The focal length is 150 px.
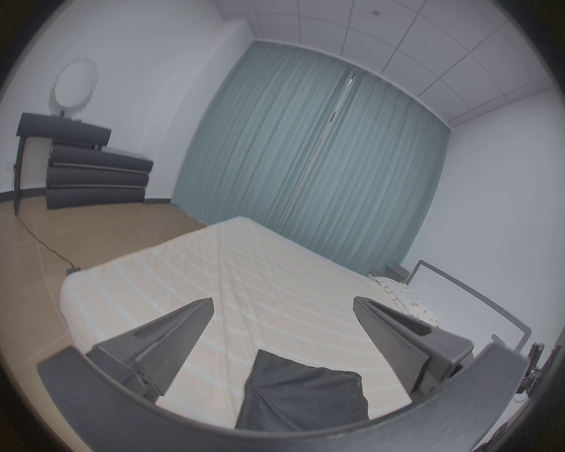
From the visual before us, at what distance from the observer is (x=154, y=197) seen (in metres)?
1.640

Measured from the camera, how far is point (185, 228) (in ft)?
5.292

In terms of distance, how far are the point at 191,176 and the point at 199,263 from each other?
6.002 ft

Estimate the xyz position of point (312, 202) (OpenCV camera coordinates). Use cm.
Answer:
(35.5, -27.3, 174.1)

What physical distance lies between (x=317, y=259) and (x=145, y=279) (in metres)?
1.229

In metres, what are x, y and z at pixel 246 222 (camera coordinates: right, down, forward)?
(-0.325, -0.035, 1.371)

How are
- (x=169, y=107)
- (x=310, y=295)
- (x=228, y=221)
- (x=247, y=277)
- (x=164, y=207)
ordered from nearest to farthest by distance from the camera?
(x=247, y=277)
(x=310, y=295)
(x=228, y=221)
(x=169, y=107)
(x=164, y=207)

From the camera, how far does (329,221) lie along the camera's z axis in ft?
5.735

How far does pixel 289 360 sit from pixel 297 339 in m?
0.093

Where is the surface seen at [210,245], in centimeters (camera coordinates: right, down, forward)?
(-34.8, 9.3, 69.2)

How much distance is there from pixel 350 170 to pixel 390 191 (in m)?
0.559

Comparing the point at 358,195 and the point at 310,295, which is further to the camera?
the point at 358,195

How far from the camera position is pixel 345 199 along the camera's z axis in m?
1.683

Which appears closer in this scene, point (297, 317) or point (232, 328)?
point (232, 328)

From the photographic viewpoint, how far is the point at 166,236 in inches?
50.23

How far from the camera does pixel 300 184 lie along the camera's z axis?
1724mm

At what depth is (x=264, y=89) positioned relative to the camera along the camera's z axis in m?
1.564

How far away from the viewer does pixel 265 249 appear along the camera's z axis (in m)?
0.988

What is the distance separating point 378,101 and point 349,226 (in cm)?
172.1

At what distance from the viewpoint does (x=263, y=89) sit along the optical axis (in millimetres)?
1566

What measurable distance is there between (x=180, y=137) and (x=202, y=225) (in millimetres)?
1212

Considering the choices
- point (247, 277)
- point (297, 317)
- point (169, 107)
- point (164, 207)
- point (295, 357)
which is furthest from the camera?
point (164, 207)
